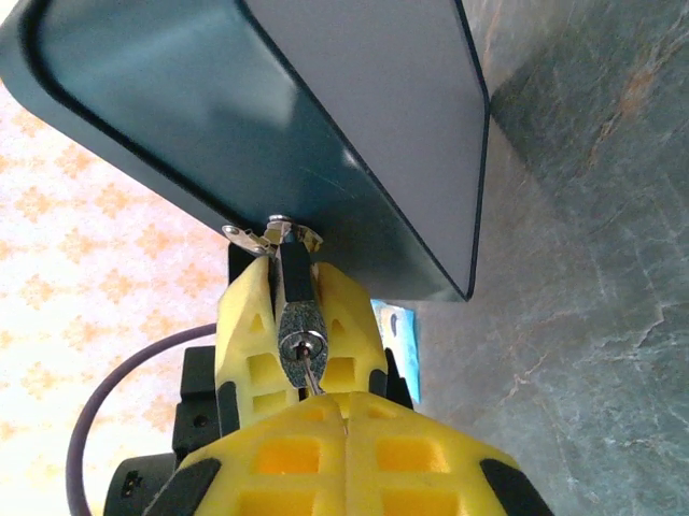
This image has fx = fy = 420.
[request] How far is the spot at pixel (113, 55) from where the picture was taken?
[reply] Maybe 0.090 meters.
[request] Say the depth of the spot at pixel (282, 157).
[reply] I'd estimate 0.111 meters.
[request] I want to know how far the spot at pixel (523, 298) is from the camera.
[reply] Depth: 0.217 meters.
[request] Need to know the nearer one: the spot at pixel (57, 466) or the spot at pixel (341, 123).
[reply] Pretty sure it's the spot at pixel (341, 123).
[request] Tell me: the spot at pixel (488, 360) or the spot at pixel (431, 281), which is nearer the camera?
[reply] The spot at pixel (431, 281) is closer.
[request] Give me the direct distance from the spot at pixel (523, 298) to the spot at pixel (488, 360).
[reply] Best guess: 0.062 meters.
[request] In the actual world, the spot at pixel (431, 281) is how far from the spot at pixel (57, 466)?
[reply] Somewhere around 0.765 meters.
